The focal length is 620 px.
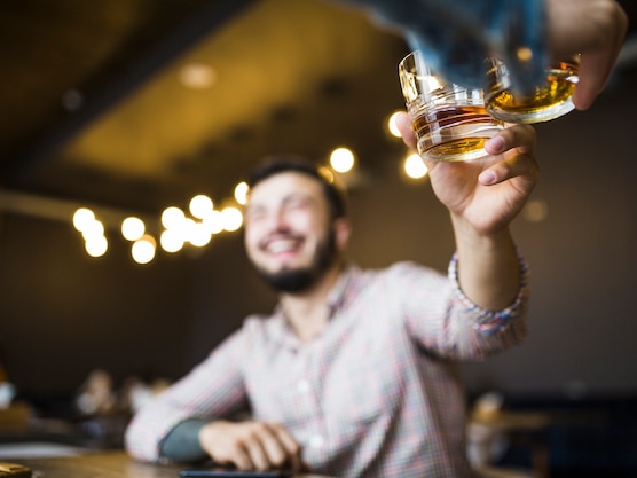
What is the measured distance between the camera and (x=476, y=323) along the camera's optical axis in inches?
37.4

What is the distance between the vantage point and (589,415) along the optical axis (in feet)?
14.0

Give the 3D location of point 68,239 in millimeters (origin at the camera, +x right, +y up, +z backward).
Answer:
(-3382, 0, -8392)

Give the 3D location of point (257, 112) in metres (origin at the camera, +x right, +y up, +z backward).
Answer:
(-0.55, 1.13, -5.52)

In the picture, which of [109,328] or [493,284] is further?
[109,328]

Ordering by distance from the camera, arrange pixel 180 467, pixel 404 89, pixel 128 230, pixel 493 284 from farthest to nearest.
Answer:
1. pixel 128 230
2. pixel 180 467
3. pixel 493 284
4. pixel 404 89

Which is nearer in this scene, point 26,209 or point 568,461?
point 568,461

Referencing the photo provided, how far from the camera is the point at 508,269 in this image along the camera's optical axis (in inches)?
34.4

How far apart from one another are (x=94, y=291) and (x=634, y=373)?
6.74 metres

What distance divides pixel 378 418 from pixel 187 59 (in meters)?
3.84

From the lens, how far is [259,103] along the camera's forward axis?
5.34 m

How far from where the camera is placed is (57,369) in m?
8.02

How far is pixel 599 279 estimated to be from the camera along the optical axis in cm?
491

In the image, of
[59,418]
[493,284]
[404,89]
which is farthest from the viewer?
[59,418]

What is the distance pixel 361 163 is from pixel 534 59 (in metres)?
6.56

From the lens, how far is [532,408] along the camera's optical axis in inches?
189

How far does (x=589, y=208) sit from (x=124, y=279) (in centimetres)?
636

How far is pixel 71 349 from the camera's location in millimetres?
8194

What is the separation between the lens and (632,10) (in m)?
4.16

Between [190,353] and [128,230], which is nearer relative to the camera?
[128,230]

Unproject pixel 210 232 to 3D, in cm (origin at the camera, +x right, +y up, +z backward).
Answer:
(-76, 5, -433)

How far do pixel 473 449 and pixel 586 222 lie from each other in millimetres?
2377

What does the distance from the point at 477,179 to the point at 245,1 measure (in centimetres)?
346
